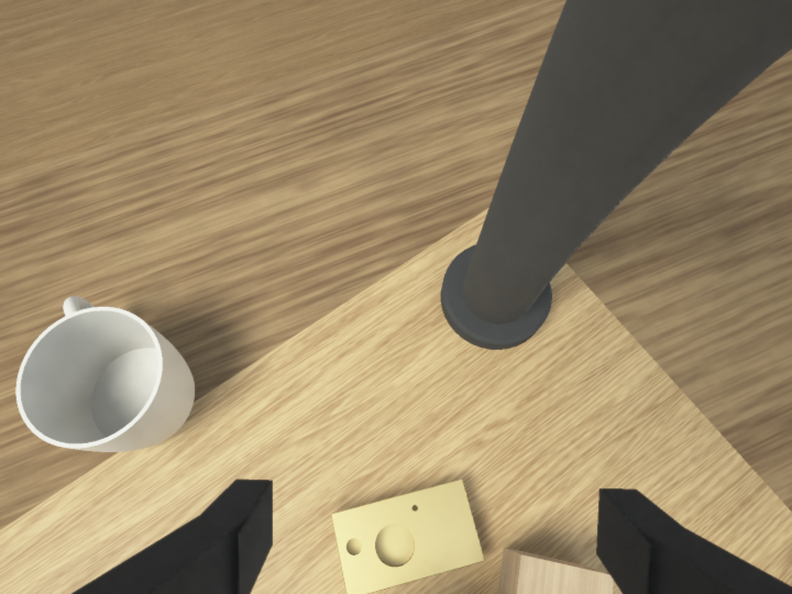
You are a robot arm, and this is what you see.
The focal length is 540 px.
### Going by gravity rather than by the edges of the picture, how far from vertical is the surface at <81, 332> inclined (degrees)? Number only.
1

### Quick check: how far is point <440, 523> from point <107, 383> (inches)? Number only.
10.9

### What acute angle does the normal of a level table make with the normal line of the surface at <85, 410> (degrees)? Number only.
80

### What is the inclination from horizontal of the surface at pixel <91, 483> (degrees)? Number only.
0

